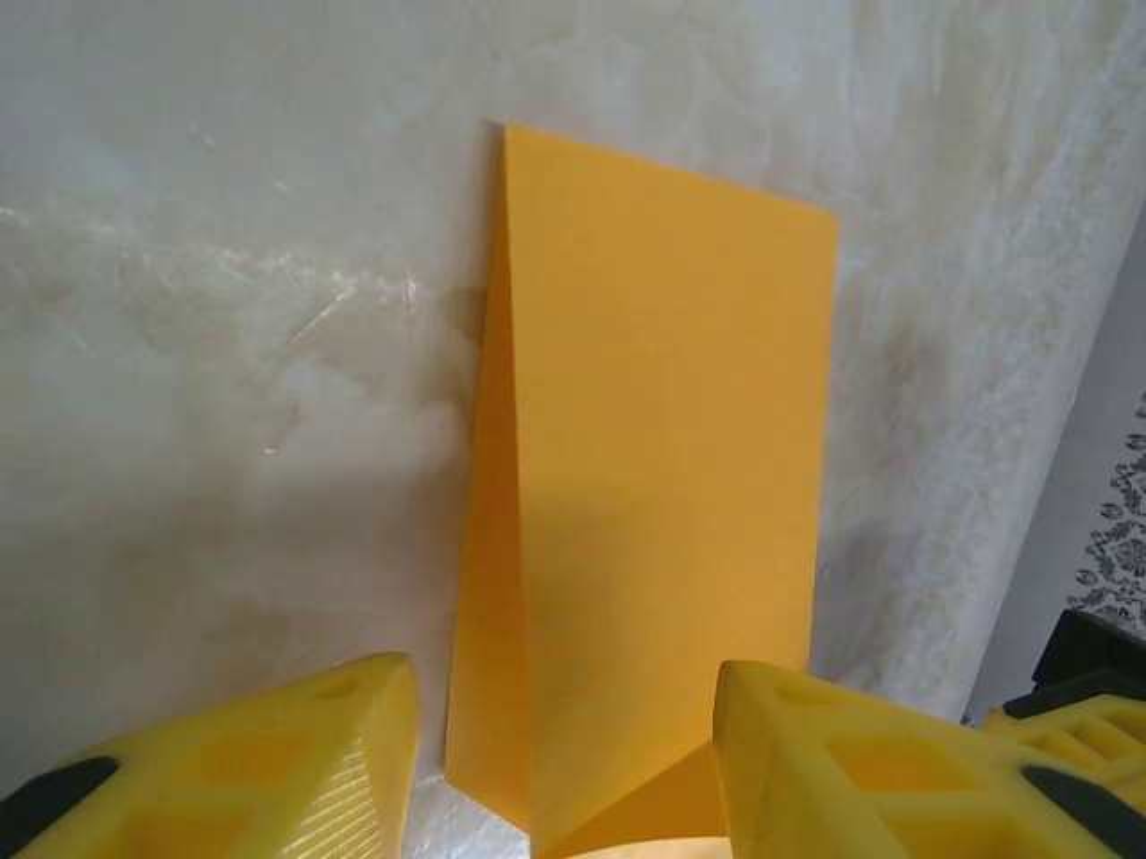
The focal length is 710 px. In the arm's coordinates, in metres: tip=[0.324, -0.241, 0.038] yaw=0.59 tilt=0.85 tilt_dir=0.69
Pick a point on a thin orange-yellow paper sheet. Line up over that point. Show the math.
Thin orange-yellow paper sheet: pixel (638, 555)
Spot straight below the gripper: (526, 666)
Gap right in the picture ≈ 0.026 m
Gap up in the picture ≈ 0.006 m
Picture right, in the arm's axes = (cos(yaw), sin(yaw)) = (cos(0.59), sin(0.59)) = (0.831, 0.556)
Picture up, in the arm's axes = (-sin(yaw), cos(yaw)) = (-0.556, 0.831)
Move = gap right × picture right + gap up × picture up = 0.026 × (0.831, 0.556) + 0.006 × (-0.556, 0.831) = (0.018, 0.019) m
Goal = tip + move = (0.324, -0.241) + (0.018, 0.019) = (0.342, -0.222) m
Distance to move = √(0.018² + 0.019²) = 0.026 m
Lined up to begin with (within 0.02 m)? 0.026 ≥ 0.02, so no
